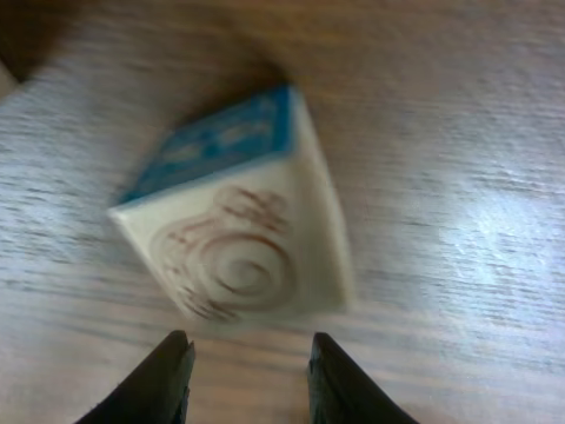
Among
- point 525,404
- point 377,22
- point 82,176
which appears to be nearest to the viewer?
point 377,22

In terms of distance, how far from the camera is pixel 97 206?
94mm

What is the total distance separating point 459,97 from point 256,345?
0.298ft

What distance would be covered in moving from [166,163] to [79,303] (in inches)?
2.98

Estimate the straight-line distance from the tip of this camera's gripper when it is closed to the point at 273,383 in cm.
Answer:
4.8

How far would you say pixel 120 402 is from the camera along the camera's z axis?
58 mm

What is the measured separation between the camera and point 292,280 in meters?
0.064

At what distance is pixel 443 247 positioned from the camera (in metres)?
0.096

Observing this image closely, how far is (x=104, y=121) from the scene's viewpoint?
80 mm

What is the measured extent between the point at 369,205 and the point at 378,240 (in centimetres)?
1.1

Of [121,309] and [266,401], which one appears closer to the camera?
[121,309]

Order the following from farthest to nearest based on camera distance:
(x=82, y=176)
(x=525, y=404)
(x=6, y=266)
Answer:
(x=525, y=404), (x=6, y=266), (x=82, y=176)

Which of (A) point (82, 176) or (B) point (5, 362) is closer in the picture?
(A) point (82, 176)

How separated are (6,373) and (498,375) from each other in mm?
181

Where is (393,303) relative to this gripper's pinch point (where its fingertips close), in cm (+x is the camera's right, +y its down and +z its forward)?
(3.9, -1.0, 1.3)

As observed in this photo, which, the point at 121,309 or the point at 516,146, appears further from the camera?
the point at 121,309

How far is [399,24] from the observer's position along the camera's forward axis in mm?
68

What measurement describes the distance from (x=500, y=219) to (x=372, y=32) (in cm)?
5.2

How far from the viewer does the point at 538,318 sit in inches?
4.26

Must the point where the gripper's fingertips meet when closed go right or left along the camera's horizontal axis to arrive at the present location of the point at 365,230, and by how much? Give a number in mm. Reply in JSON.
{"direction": "right", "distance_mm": 29}

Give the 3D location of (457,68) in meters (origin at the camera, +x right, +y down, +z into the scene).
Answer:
(0.031, -0.026, 0.072)

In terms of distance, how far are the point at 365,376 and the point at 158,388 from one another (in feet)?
0.124

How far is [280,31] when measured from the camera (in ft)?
0.226

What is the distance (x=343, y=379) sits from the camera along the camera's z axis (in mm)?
69

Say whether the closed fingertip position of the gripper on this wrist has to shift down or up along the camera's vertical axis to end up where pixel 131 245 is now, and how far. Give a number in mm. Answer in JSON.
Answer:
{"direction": "up", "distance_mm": 25}

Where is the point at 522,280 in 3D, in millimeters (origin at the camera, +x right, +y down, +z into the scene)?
(60, 17, 101)

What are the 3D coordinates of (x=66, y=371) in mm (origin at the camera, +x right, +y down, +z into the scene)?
(-84, 62, 141)
